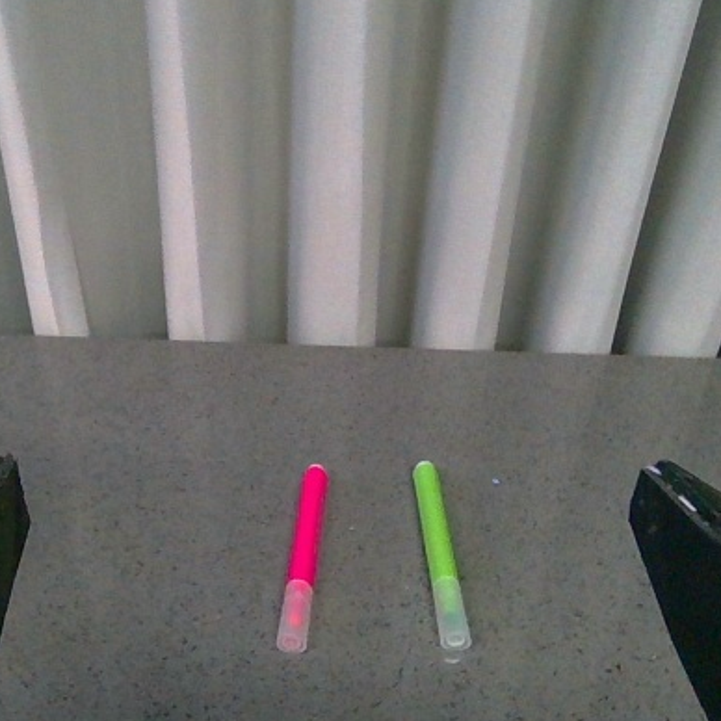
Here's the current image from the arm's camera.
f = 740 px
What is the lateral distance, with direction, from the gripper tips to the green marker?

Right 9.9 centimeters.

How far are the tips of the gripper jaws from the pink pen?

36.5 centimeters.

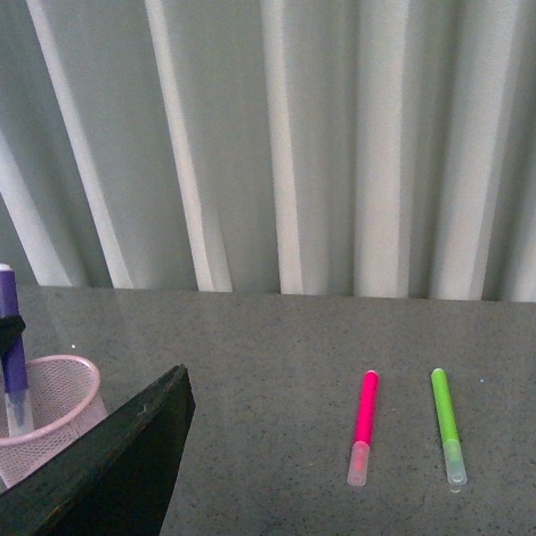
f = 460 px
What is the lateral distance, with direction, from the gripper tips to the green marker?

Right 9.8 centimeters.

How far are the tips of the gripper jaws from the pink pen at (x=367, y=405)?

36.1 centimeters.

